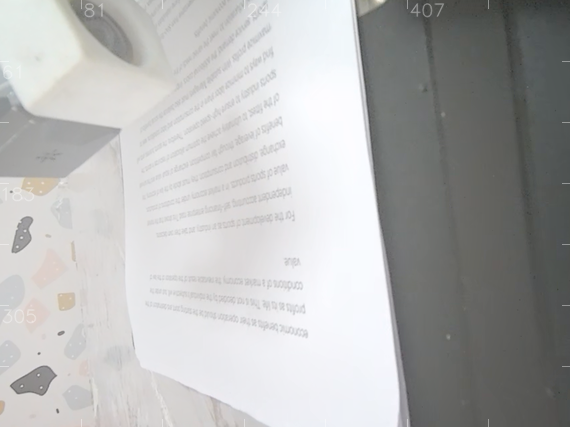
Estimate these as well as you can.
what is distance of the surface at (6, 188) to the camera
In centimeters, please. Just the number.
63.5
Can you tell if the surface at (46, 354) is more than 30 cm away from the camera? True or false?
true
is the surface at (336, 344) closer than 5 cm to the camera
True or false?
false
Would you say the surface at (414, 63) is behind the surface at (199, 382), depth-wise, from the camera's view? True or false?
false
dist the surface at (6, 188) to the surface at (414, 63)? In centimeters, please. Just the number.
65.9
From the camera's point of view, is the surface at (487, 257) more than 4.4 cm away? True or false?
true
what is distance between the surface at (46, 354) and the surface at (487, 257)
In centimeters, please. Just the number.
66.1
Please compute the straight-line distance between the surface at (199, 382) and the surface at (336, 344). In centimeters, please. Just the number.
12.1
